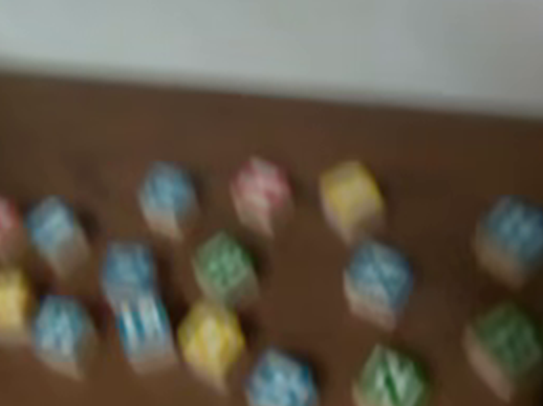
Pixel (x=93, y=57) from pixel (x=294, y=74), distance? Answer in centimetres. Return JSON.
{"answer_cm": 18.6}
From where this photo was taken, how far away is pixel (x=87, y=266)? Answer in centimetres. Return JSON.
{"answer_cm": 49.2}
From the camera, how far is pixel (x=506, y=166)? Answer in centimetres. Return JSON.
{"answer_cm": 50.5}
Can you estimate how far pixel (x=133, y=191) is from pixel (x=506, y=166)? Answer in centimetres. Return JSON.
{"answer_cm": 27.3}
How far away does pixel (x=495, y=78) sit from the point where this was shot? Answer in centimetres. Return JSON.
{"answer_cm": 51.6}
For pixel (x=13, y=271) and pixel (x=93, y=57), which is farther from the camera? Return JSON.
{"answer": "pixel (x=93, y=57)"}
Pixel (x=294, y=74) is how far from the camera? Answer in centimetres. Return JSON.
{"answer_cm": 56.1}
